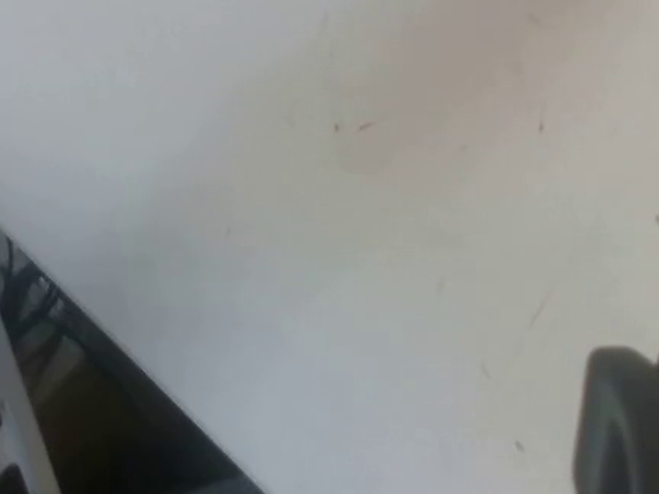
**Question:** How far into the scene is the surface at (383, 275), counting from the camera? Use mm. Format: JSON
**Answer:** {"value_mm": 350}

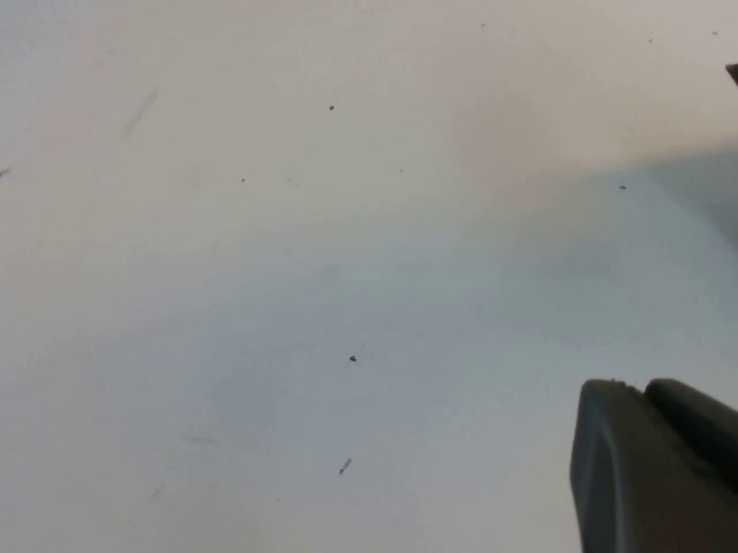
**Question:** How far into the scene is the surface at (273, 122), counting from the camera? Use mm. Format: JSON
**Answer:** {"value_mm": 373}

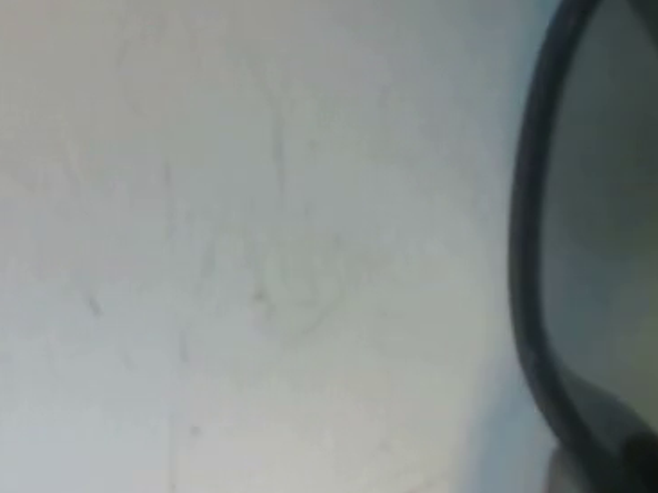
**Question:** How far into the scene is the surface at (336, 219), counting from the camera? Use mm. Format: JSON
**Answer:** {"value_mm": 152}

